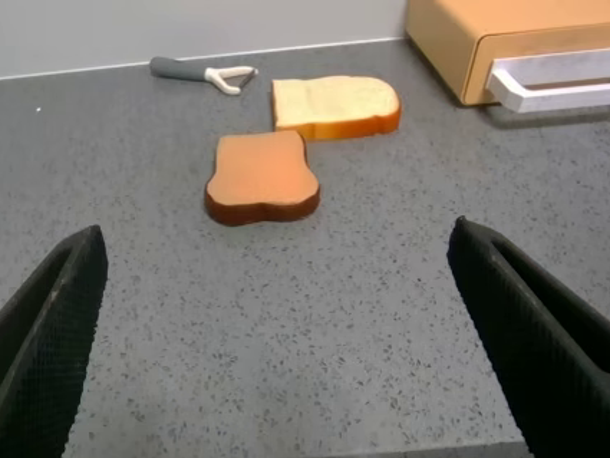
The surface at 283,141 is 2.2 cm above the countertop.
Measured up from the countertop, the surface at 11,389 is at 19.6 cm.
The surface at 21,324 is 19.2 cm above the countertop.
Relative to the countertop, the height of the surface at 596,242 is 0.0 cm.
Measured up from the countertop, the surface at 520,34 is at 7.6 cm.
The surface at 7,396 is 19.6 cm above the countertop.
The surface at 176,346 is 0.0 cm above the countertop.
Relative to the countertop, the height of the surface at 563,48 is 5.8 cm.
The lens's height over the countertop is 26.0 cm.
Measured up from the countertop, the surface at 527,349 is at 17.9 cm.
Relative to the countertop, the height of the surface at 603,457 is 18.4 cm.
